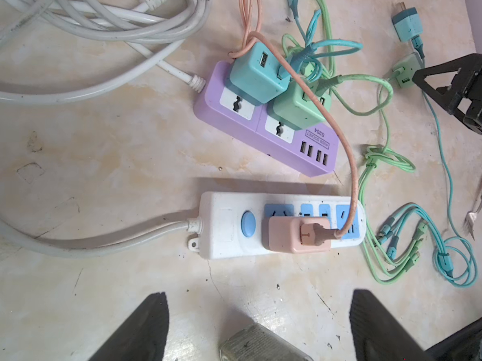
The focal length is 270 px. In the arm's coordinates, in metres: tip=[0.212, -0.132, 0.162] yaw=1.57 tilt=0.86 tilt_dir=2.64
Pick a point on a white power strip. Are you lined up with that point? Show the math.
White power strip: at (226, 226)
Spot straight below the gripper: (164, 264)
Error right in the image: about 0.041 m
Error up in the image: about 0.029 m
Image right, in the arm's axes = (cos(yaw), sin(yaw)) = (cos(1.57), sin(1.57)) = (0.001, 1.000)
Image up, in the arm's axes = (-sin(yaw), cos(yaw)) = (-1.000, 0.001)
Move = error right * image right + error up * image up = 0.041 * (0.001, 1.000) + 0.029 * (-1.000, 0.001) = (-0.029, 0.041) m
Target = tip + move = (0.212, -0.132) + (-0.029, 0.041) = (0.183, -0.091) m
Distance to move = sqrt((-0.029)^2 + 0.041^2) = 0.050 m
Lined up (within 0.02 m)? 0.050 >= 0.02, so no
